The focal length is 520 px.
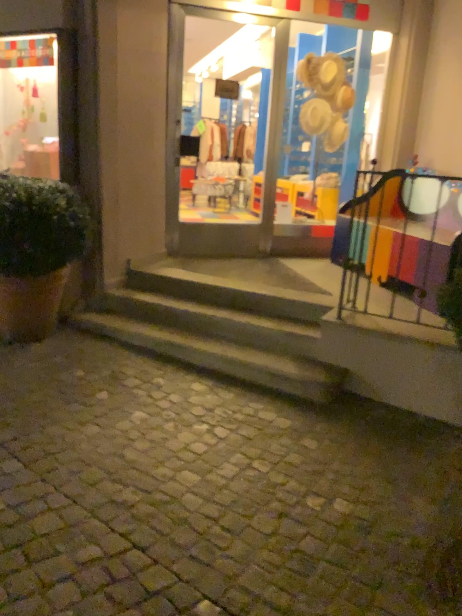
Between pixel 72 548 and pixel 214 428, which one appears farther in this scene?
pixel 214 428

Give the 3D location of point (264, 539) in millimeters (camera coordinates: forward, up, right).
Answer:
(1871, -863, 126)

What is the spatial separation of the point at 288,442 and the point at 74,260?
1.95m

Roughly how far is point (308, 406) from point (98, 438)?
1143 mm

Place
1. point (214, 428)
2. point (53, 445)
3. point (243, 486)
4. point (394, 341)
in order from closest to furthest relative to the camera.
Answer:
point (243, 486), point (53, 445), point (214, 428), point (394, 341)

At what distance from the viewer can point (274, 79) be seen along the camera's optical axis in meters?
4.63

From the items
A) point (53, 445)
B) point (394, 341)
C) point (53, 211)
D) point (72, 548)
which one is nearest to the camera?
point (72, 548)

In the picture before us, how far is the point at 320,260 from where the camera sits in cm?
489

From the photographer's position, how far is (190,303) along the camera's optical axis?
3.71m

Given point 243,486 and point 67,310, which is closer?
point 243,486

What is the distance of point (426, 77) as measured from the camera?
15.2 ft

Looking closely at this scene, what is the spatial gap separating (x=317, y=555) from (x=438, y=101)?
3.98 meters

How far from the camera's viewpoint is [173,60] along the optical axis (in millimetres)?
4258

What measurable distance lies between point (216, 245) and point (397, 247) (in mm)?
1773

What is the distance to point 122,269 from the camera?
4016 mm

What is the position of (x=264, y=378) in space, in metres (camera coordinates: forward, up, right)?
(3.01, -0.45, 0.20)

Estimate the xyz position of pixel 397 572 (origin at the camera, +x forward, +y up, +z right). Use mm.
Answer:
(1786, -940, 578)

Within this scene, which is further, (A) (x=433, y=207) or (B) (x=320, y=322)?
(A) (x=433, y=207)

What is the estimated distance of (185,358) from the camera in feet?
10.6

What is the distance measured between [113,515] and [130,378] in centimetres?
115

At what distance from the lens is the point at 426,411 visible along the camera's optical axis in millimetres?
2863

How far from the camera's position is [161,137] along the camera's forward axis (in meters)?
4.16

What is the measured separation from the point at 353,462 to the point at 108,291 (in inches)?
90.5
